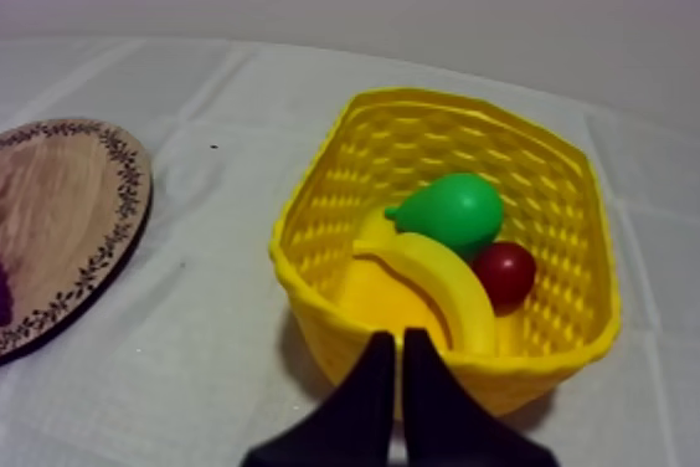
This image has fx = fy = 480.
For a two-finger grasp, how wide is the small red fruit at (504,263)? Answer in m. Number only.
0.039
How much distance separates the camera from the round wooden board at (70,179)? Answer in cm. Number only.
34.9
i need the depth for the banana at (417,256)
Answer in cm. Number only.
32.8
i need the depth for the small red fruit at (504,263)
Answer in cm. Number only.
32.4
